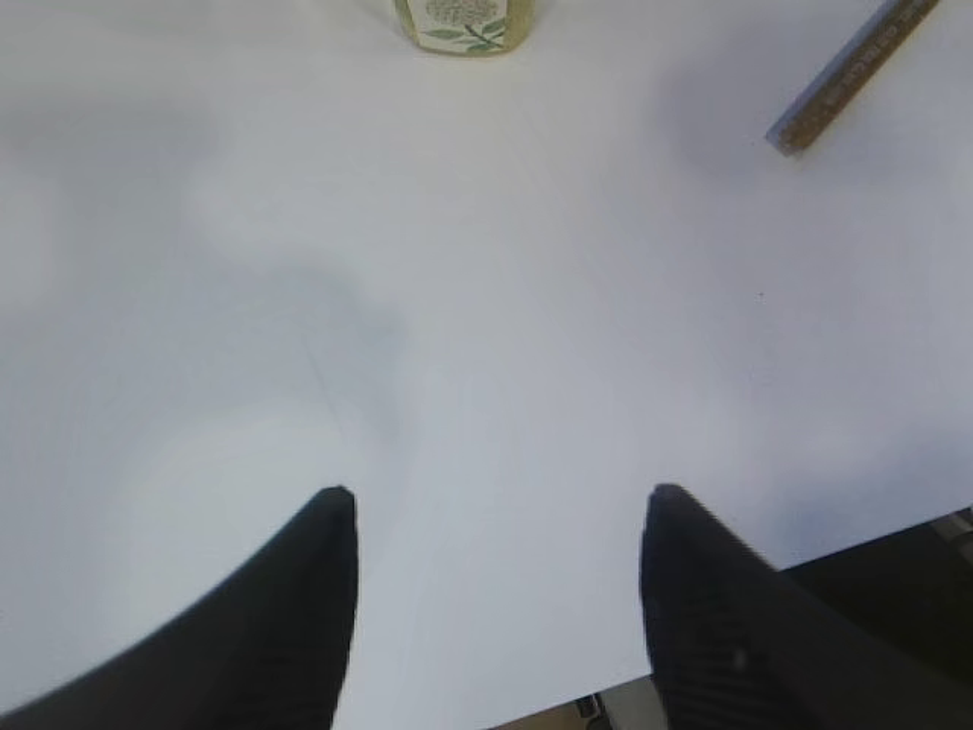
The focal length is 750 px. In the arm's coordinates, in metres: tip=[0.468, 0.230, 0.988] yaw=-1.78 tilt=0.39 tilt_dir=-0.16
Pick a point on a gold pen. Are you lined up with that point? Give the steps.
Gold pen: at (850, 73)
Spot straight below the gripper: (503, 423)
Offset right in the picture ~ 0.148 m
Offset up in the picture ~ 0.153 m
Picture right, in the arm's axes = (cos(yaw), sin(yaw)) = (cos(-1.78), sin(-1.78)) = (-0.208, -0.978)
Picture up, in the arm's axes = (-sin(yaw), cos(yaw)) = (0.978, -0.208)
Move = offset right * picture right + offset up * picture up = 0.148 * (-0.208, -0.978) + 0.153 * (0.978, -0.208) = (0.119, -0.177) m
Target = tip + move = (0.468, 0.230) + (0.119, -0.177) = (0.587, 0.053) m
Length of the move = sqrt(0.119**2 + (-0.177)**2) = 0.213 m
Lined up (within 0.02 m)? 0.213 >= 0.02, so no
